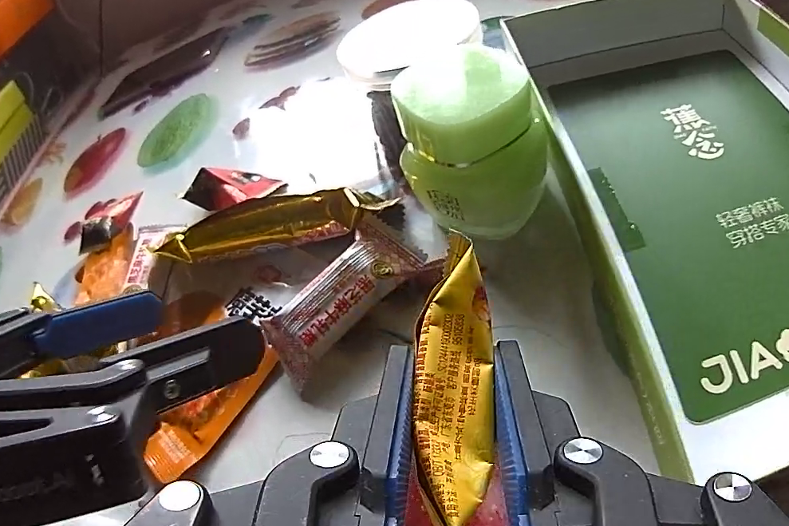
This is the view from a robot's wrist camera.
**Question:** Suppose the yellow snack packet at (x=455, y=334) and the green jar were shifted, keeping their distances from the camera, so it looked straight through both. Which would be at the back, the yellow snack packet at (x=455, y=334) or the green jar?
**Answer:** The green jar.

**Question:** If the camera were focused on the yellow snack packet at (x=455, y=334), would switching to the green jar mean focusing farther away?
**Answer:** Yes.

